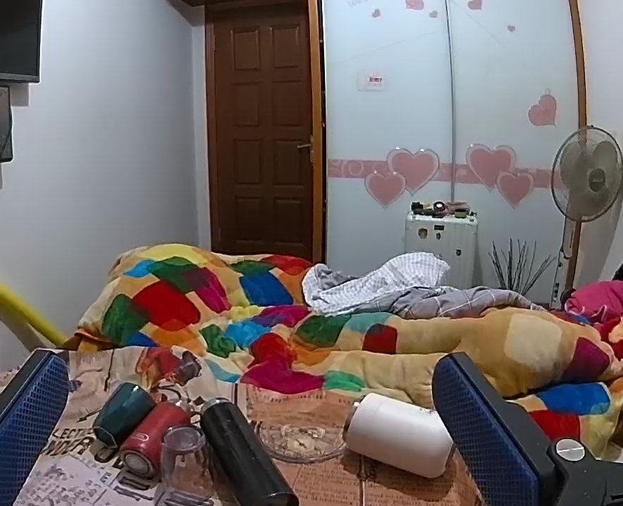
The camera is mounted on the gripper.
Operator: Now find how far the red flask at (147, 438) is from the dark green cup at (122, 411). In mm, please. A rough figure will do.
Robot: 76
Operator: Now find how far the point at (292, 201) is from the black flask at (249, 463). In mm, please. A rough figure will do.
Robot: 2677
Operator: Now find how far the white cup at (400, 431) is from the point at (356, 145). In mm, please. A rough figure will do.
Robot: 1995
